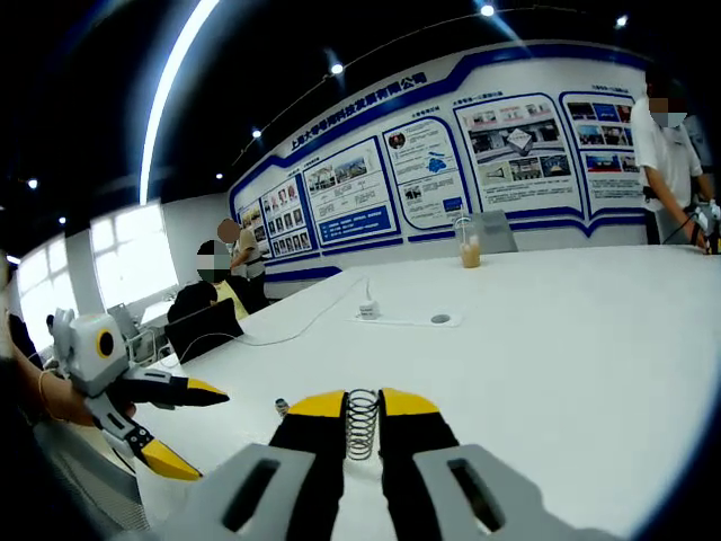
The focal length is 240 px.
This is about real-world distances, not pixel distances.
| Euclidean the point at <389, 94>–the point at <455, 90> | 0.69 m |
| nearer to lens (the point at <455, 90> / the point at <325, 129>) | The point at <455, 90> |
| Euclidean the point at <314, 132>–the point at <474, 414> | 3.12 m |
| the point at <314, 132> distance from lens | 2.51 m |
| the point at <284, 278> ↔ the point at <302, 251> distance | 0.77 m |
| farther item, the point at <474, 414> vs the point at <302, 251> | The point at <302, 251> |
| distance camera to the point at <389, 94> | 1.85 m |
